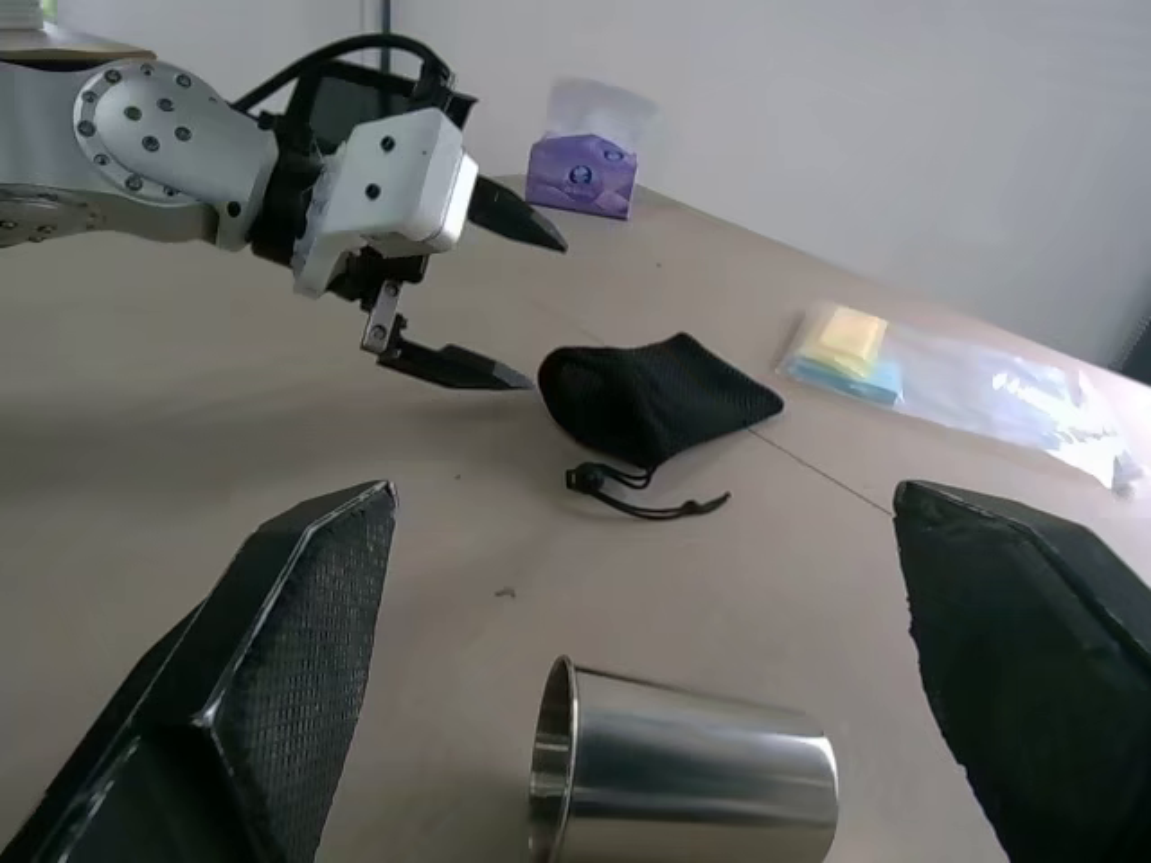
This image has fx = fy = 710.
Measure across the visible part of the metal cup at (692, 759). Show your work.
Actual size ≈ 9.1 cm
Opposite edges: (531, 759), (835, 759)
Size in pixels = 835 - 531 = 304 px
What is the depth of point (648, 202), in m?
0.809
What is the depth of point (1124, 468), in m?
0.452
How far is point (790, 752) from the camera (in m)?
0.202
